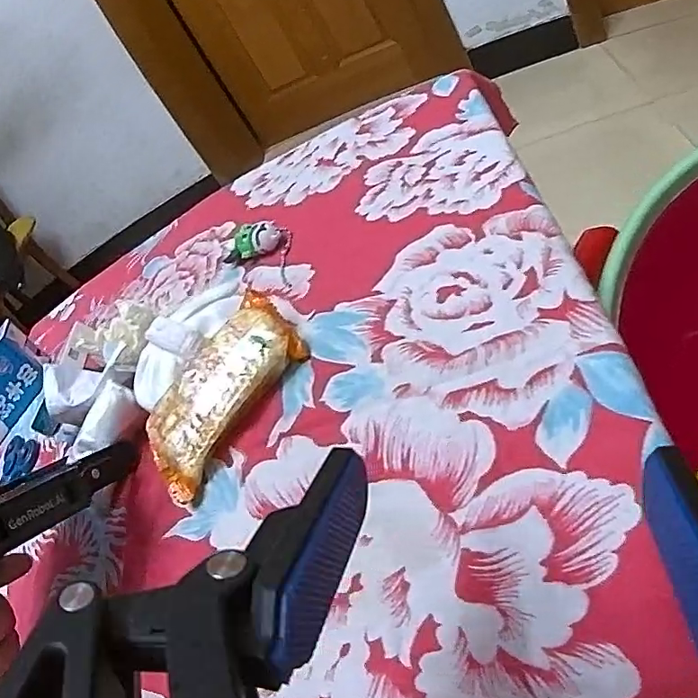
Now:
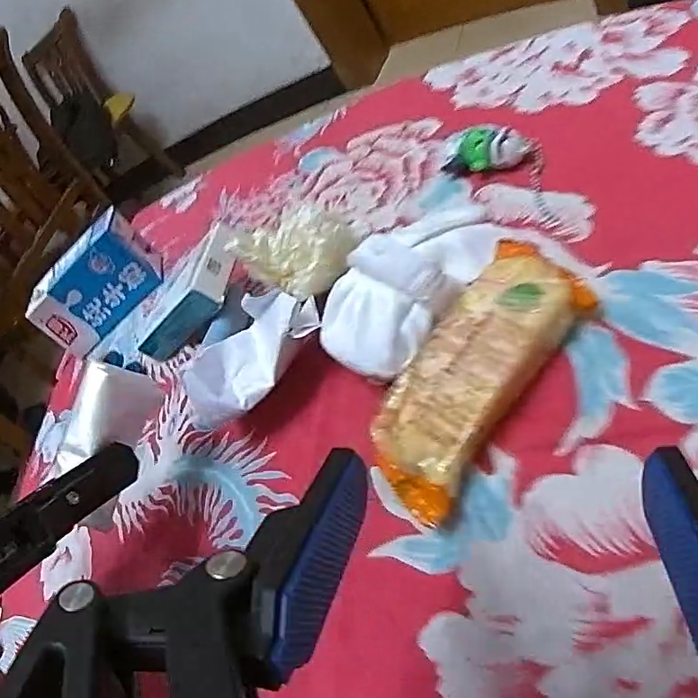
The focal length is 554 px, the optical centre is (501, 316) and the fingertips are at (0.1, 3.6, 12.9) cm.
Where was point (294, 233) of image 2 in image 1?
[119, 324]
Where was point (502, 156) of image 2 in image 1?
[260, 244]
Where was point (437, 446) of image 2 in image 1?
[190, 450]
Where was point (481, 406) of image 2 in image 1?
[218, 421]
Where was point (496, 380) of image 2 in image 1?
[229, 402]
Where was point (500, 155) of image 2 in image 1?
[258, 243]
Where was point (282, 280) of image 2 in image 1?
[113, 359]
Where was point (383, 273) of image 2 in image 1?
[164, 343]
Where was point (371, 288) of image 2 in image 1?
[159, 355]
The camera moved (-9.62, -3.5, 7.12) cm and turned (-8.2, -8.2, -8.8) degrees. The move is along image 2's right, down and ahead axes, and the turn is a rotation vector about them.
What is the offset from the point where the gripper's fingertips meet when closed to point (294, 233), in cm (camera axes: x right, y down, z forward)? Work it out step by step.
Match in image 1: (119, 324)
Lens distortion: too large to triangulate
Depth ≈ 24.2 cm
Right of the camera ≈ -9.6 cm
Down from the camera ≈ -3.9 cm
From the fingertips = (right, down, depth) - fingertips = (-9.6, -3.9, 24.2) - (0.1, 3.6, 12.9) = (-9.7, -7.5, 11.3) cm
Is that point where the fingertips would close? no
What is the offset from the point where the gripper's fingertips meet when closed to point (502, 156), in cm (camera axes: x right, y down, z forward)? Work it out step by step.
Match in image 1: (260, 244)
Lens distortion: too large to triangulate
Depth ≈ 26.9 cm
Right of the camera ≈ 0.0 cm
Down from the camera ≈ -8.0 cm
From the fingertips = (right, down, depth) - fingertips = (0.0, -8.0, 26.9) - (0.1, 3.6, 12.9) = (-0.1, -11.6, 14.0) cm
Is that point where the fingertips would close? no
